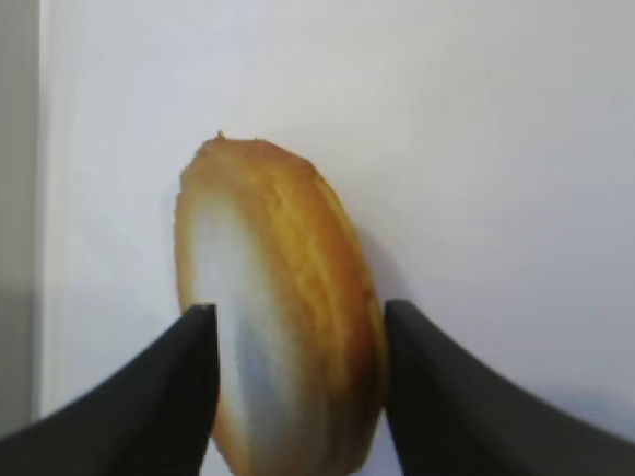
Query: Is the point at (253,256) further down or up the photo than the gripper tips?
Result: In the photo, the point at (253,256) appears further up.
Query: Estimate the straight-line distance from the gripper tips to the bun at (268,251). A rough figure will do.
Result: 1 inch.
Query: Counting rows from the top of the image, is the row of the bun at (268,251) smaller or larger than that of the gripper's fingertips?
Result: The row number is smaller for the bun at (268,251).
